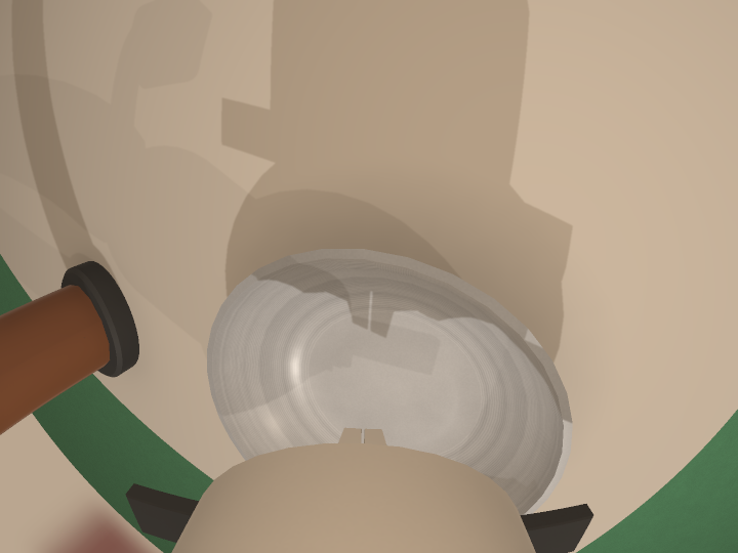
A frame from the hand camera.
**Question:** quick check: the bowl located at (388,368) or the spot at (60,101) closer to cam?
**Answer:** the bowl located at (388,368)

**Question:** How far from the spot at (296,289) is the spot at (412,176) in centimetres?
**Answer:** 5.9cm

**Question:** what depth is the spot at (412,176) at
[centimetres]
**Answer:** 12.7cm

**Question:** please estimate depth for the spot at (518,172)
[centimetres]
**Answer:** 11.4cm

